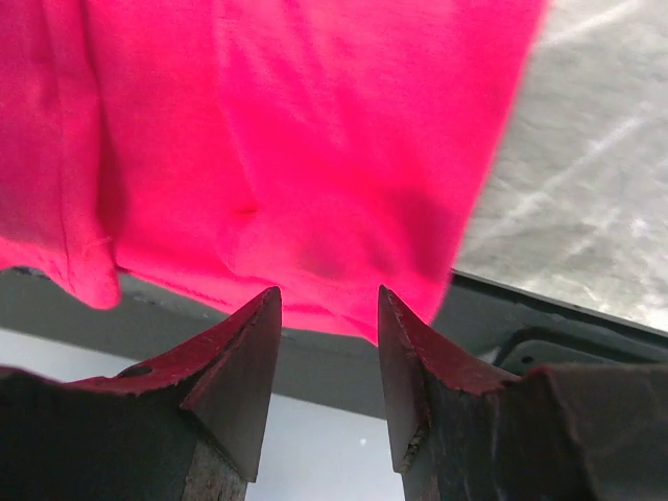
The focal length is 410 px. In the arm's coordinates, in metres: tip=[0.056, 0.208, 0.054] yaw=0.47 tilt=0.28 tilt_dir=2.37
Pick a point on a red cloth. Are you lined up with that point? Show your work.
Red cloth: pixel (219, 150)
Where the gripper would land: (337, 245)
Error right in the picture ≈ -0.047 m
Error up in the picture ≈ 0.040 m
Picture right, in the arm's axes = (cos(yaw), sin(yaw)) = (cos(0.47), sin(0.47)) = (0.892, 0.453)
Picture up, in the arm's axes = (-sin(yaw), cos(yaw)) = (-0.453, 0.892)
Move = error right × picture right + error up × picture up = -0.047 × (0.892, 0.453) + 0.040 × (-0.453, 0.892) = (-0.060, 0.014) m
Target = tip + move = (0.056, 0.208) + (-0.060, 0.014) = (-0.004, 0.222) m
Distance to move = √((-0.060)² + 0.014²) = 0.062 m
Lined up (within 0.02 m)? 0.062 ≥ 0.02, so no
